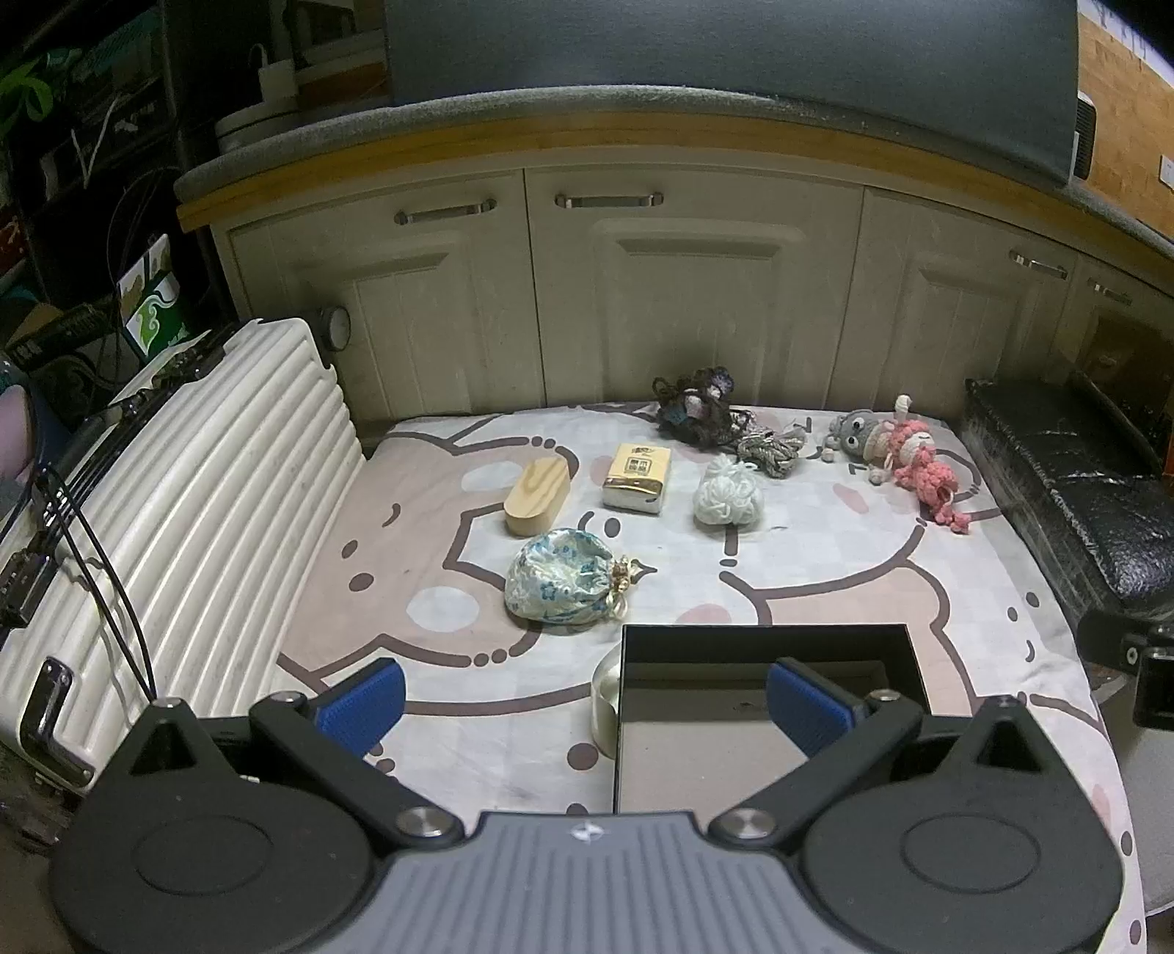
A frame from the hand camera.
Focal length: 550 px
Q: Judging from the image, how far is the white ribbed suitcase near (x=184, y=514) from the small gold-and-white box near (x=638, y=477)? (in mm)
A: about 404 millimeters
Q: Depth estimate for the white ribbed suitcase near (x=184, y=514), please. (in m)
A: about 0.330 meters
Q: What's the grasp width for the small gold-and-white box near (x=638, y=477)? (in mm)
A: about 60 millimeters
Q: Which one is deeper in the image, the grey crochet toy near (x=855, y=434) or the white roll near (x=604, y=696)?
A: the grey crochet toy
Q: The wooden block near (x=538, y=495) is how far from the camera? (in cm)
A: about 53.0 centimeters
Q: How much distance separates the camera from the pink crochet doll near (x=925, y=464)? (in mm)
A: about 474 millimeters
